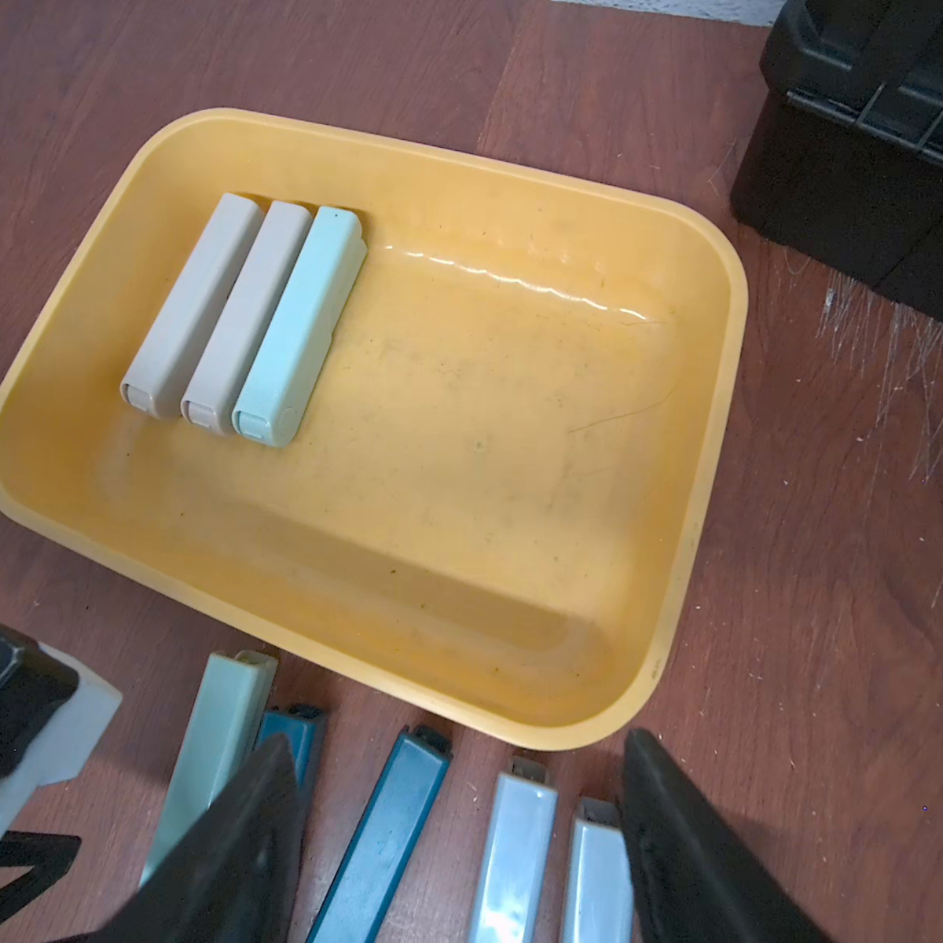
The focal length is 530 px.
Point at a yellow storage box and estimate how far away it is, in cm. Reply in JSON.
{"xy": [468, 456], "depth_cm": 31.1}
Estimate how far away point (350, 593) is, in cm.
29.5
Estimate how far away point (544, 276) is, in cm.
33.3
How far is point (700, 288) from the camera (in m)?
0.273
